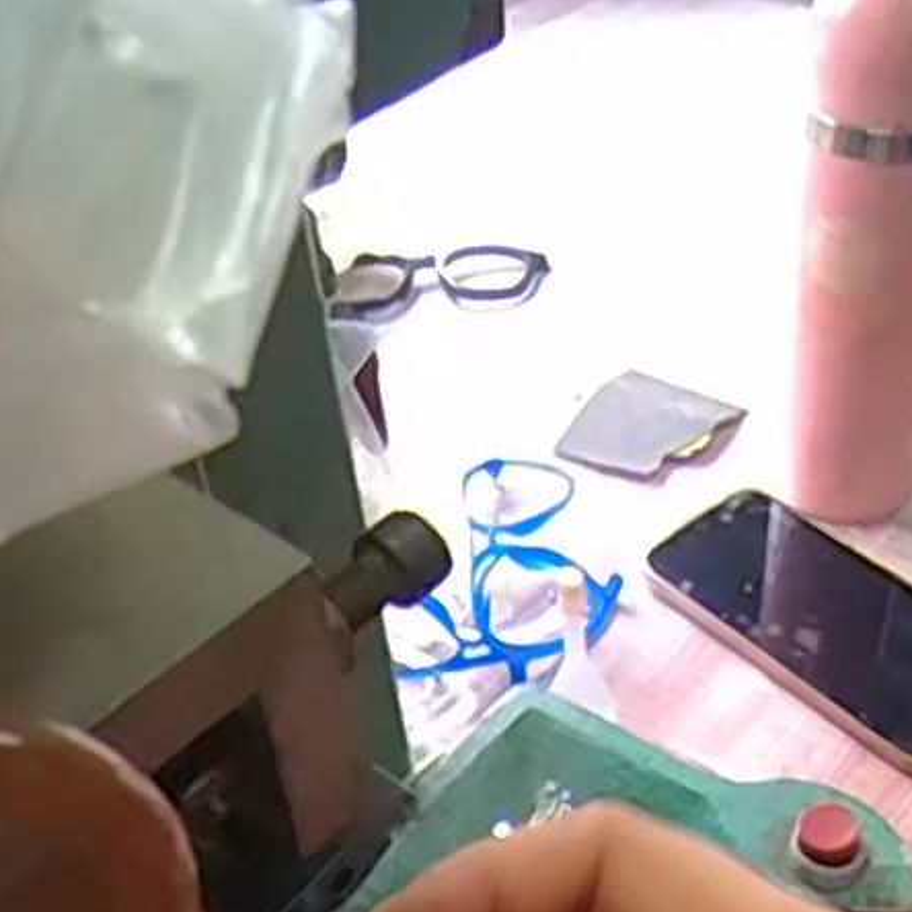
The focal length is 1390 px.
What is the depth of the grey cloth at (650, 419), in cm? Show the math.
Opposite edges: (554, 453), (745, 412)
Physical size ≈ 9.7 cm
Size in pixels = √((745 − 554)² + (453 − 412)²) = 195 px
Distance from the camera = focal length × physical size / size in pixels = 1390 × 9.7 / 195 = 69.1 cm
